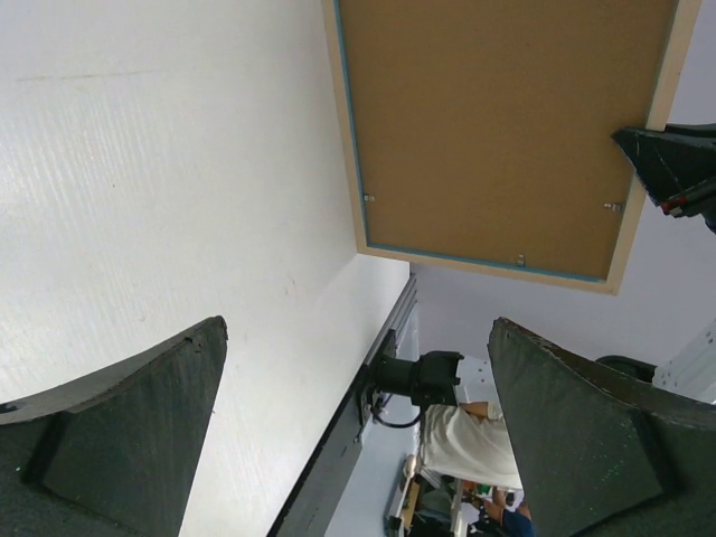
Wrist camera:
[INFO] deeper of point [543, 305] and point [186, 151]: Point [543, 305]
[INFO] point [630, 310] depth estimate: 87.2 centimeters
[INFO] depth to point [439, 169]: 50.6 centimeters
[INFO] deeper of point [368, 335] and point [309, 427]: Point [368, 335]
